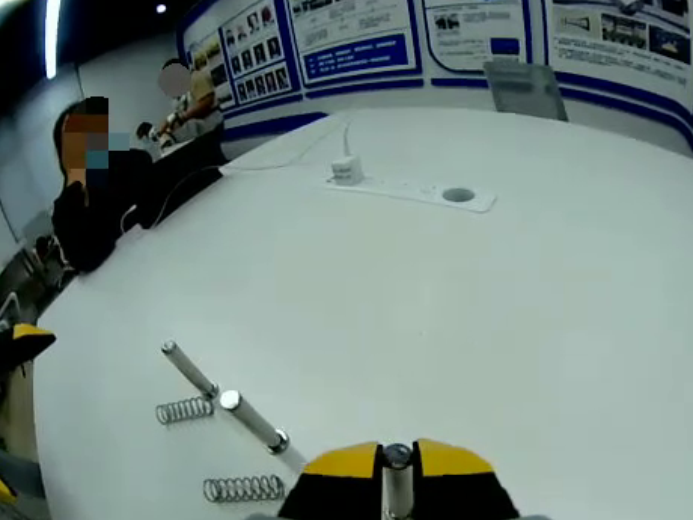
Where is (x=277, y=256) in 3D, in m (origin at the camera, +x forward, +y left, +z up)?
(0.348, 0.077, 0.004)

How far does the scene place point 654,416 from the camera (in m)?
0.11

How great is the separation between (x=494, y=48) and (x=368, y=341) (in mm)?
2055

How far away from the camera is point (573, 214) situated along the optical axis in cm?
29.7

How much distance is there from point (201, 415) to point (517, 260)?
11.61 inches

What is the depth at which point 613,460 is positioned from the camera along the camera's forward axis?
10.1cm

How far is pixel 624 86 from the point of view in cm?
106.1

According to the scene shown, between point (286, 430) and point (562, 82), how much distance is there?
208.1 cm

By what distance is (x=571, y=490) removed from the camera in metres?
0.10

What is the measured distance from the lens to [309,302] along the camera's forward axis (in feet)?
0.90

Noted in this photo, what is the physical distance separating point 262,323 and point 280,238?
0.14 m

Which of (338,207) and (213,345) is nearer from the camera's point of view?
(213,345)

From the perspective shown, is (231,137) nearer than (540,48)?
No

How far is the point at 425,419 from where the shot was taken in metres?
0.16

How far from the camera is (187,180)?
65.3 cm

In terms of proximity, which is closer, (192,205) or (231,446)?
(231,446)

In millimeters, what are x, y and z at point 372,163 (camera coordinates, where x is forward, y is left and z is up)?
(530, -41, 167)

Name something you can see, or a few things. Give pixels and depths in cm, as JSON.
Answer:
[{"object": "table", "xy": [636, 299], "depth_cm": 18.2}]
